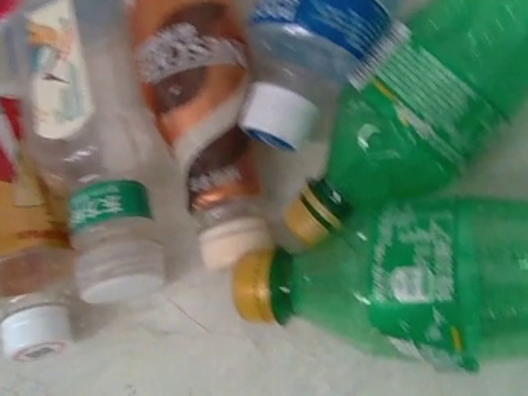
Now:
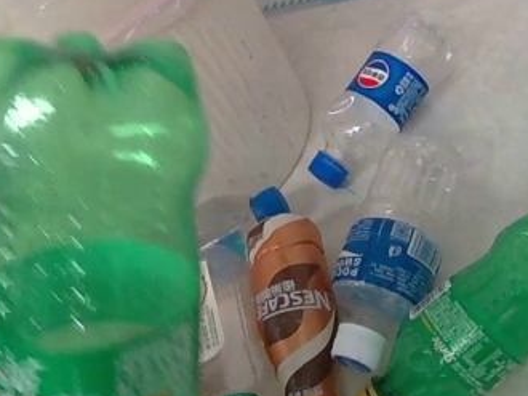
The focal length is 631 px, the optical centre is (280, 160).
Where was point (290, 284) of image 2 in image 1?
[188, 31]
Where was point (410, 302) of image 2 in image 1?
[355, 58]
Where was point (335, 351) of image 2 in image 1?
[247, 123]
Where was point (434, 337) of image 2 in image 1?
[397, 105]
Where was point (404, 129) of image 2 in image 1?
out of view
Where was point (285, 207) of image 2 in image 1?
out of view
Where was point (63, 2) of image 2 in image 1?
out of view
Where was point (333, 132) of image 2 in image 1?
out of view
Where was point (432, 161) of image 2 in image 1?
out of view
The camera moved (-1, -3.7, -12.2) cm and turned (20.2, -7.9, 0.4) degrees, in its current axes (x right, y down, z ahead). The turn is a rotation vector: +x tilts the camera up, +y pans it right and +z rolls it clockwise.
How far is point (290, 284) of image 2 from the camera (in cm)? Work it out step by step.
Match in image 1: (188, 31)
Lens distortion: small
Corrected for the turn = (188, 31) rotated by (-20.2, 7.9, -0.4) degrees = (277, 257)
Disparity in y = 257 - 284 = -27 px
Pixels from centre = 257 - 160 = 97 px
Depth = (focal length * move down - pixels from centre * move ahead) / disparity = (631 * (-3.7) - 97 * (-12.2)) / (-27) = (-2334.7 - (-1183.4)) / (-27) = -1151.3 / (-27) = 42.6 cm
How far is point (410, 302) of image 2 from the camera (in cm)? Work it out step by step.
Match in image 1: (355, 58)
Lens distortion: small
Corrected for the turn = (355, 58) rotated by (-20.2, 7.9, -0.4) degrees = (447, 283)
Disparity in x = 447 - 410 = 37 px
Pixels from centre = 447 - 280 = 167 px
Depth = (focal length * move right - pixels from centre * move ahead) / disparity = (631 * (-1) - 167 * (-12.2)) / 37 = (-631 - (-2037.4)) / 37 = 1406.4 / 37 = 38.0 cm
